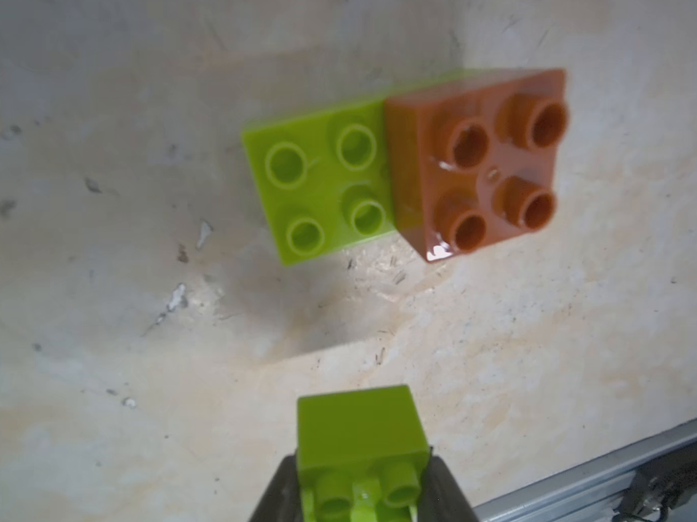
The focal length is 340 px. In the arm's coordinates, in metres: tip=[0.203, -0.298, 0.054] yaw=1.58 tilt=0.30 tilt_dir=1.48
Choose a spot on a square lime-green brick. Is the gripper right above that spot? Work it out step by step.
Square lime-green brick: pixel (360, 436)
Where the gripper would land: (351, 463)
Offset right in the picture ≈ 0.001 m
Offset up in the picture ≈ 0.016 m
Picture right, in the arm's axes = (cos(yaw), sin(yaw)) = (cos(1.58), sin(1.58)) = (-0.009, 1.000)
Picture up, in the arm's axes = (-sin(yaw), cos(yaw)) = (-1.000, -0.009)
Move = offset right × picture right + offset up × picture up = 0.001 × (-0.009, 1.000) + 0.016 × (-1.000, -0.009) = (-0.016, 0.001) m
Target = tip + move = (0.203, -0.298) + (-0.016, 0.001) = (0.187, -0.297) m
Length of the move = √((-0.016)² + 0.001²) = 0.016 m
Lined up (within 0.02 m)? 0.016 < 0.02, so yes
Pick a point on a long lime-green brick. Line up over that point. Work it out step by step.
Long lime-green brick: pixel (317, 189)
Where the gripper would land: (351, 463)
Offset right in the picture ≈ -0.001 m
Offset up in the picture ≈ 0.067 m
Picture right, in the arm's axes = (cos(yaw), sin(yaw)) = (cos(1.58), sin(1.58)) = (-0.009, 1.000)
Picture up, in the arm's axes = (-sin(yaw), cos(yaw)) = (-1.000, -0.009)
Move = offset right × picture right + offset up × picture up = -0.001 × (-0.009, 1.000) + 0.067 × (-1.000, -0.009) = (-0.067, -0.002) m
Target = tip + move = (0.203, -0.298) + (-0.067, -0.002) = (0.136, -0.300) m
Length of the move = √((-0.067)² + (-0.002)²) = 0.067 m
Already lined up (within 0.02 m)? 0.067 ≥ 0.02, so no
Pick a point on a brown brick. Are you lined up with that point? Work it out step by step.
Brown brick: pixel (480, 158)
Where the gripper would land: (351, 463)
Offset right in the picture ≈ 0.027 m
Offset up in the picture ≈ 0.076 m
Picture right, in the arm's axes = (cos(yaw), sin(yaw)) = (cos(1.58), sin(1.58)) = (-0.009, 1.000)
Picture up, in the arm's axes = (-sin(yaw), cos(yaw)) = (-1.000, -0.009)
Move = offset right × picture right + offset up × picture up = 0.027 × (-0.009, 1.000) + 0.076 × (-1.000, -0.009) = (-0.076, 0.026) m
Target = tip + move = (0.203, -0.298) + (-0.076, 0.026) = (0.127, -0.272) m
Length of the move = √((-0.076)² + 0.026²) = 0.080 m
Lined up (within 0.02 m)? 0.080 ≥ 0.02, so no
